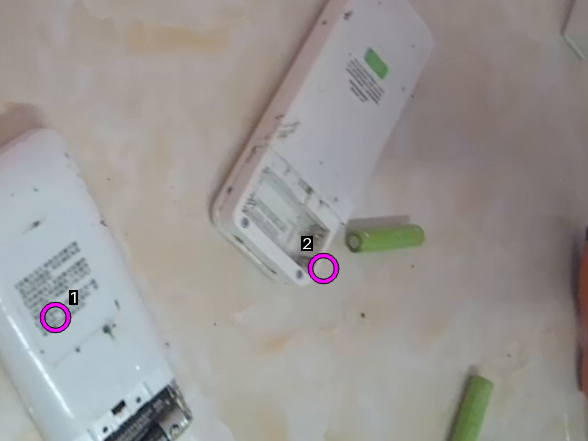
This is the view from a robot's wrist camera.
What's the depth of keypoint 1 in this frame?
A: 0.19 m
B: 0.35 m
A

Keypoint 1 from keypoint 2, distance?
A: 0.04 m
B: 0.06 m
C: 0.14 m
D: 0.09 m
C

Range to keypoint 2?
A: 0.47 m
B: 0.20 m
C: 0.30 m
C

